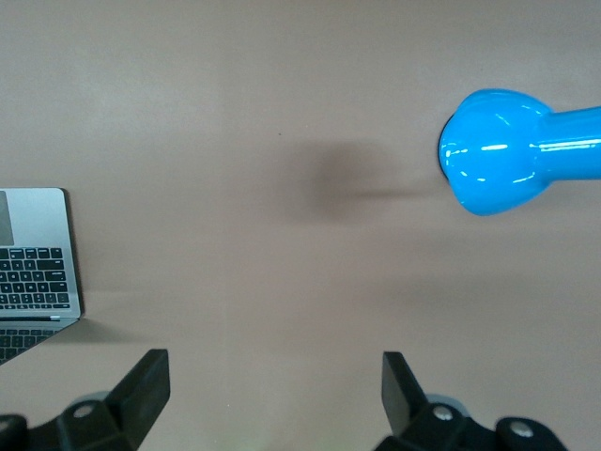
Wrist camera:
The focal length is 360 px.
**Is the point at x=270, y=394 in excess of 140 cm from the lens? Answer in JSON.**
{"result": false}

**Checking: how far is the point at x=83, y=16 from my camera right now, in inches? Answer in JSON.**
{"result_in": 19.8}

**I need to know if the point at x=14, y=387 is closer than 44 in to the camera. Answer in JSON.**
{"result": true}

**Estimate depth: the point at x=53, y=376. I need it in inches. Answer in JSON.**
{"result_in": 24.0}

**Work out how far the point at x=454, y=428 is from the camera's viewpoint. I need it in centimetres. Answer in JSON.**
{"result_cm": 9.7}

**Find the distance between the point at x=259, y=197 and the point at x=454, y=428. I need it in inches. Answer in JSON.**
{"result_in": 19.0}

